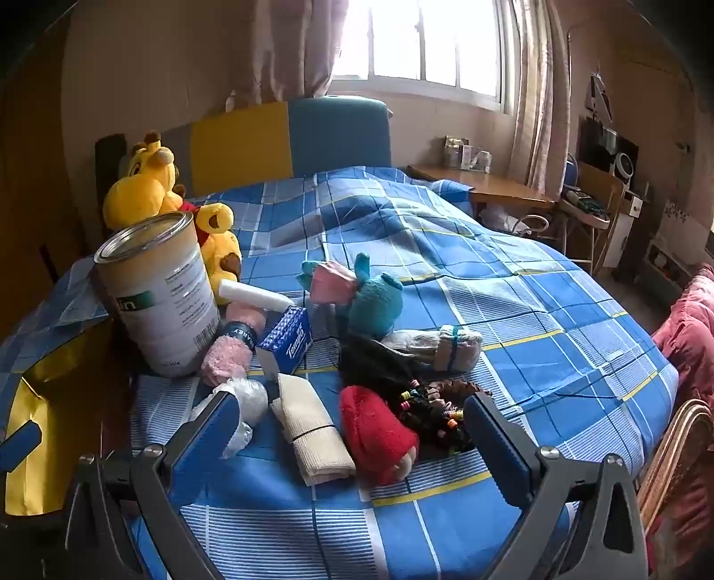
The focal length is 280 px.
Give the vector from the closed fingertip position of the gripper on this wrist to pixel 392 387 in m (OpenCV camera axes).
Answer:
(0.037, 0.034, 0.118)

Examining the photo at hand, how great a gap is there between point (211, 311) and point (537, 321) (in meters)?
0.455

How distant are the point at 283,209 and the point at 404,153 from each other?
827mm

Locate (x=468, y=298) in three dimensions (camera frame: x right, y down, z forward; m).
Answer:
(0.176, -0.021, 0.387)

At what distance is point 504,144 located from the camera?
3.903 ft

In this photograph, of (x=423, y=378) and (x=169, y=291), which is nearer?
(x=169, y=291)

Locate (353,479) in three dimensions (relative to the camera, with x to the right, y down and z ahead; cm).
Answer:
(0.2, 13.9, 19.7)

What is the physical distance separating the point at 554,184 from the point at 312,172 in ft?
4.418

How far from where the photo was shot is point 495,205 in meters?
0.935

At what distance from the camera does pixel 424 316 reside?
1.212 feet

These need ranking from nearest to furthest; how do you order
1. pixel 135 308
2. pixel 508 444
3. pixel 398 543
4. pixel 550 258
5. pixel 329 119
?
1. pixel 508 444
2. pixel 398 543
3. pixel 135 308
4. pixel 550 258
5. pixel 329 119

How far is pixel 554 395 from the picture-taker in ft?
0.800

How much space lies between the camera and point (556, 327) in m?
0.338

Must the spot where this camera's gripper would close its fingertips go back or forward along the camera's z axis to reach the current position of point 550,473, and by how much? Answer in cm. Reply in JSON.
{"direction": "back", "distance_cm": 7.8}

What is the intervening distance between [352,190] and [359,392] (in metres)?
0.548

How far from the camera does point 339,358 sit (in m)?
0.291

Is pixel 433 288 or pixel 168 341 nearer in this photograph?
pixel 168 341

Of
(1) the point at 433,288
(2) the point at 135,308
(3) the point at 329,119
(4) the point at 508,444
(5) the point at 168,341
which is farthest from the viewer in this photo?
(3) the point at 329,119

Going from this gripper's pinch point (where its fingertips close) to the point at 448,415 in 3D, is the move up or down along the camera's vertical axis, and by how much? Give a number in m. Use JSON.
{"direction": "down", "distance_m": 0.053}

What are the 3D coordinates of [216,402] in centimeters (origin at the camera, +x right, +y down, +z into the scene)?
(-5.3, 3.5, 9.4)

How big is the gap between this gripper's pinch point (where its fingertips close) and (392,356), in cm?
13.4

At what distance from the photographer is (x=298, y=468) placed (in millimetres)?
205

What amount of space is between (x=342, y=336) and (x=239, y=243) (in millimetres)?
407

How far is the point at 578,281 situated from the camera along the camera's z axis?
0.440 m

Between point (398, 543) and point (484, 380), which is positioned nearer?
point (398, 543)

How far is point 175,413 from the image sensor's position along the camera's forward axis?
23.8 cm

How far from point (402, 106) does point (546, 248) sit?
3.286 feet
